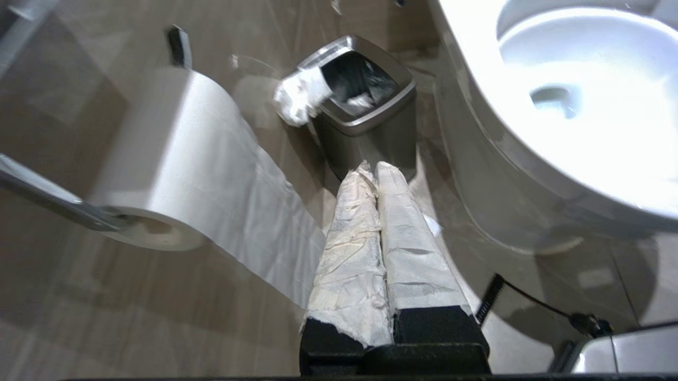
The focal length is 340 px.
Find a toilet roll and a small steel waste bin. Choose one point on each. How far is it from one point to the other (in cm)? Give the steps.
Toilet roll: at (192, 178), depth ≈ 20.3 cm
Small steel waste bin: at (366, 119), depth ≈ 61.0 cm
Offset across the image ≈ 18.2 cm
Depth offset = 61.0 − 20.3 = 40.7 cm
Straight-line distance = √(offset across the image² + depth offset²) = √(18.2² + 40.7²) = 44.6 cm
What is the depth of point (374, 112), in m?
0.609
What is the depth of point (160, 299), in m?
0.299
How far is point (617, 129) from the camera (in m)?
0.543
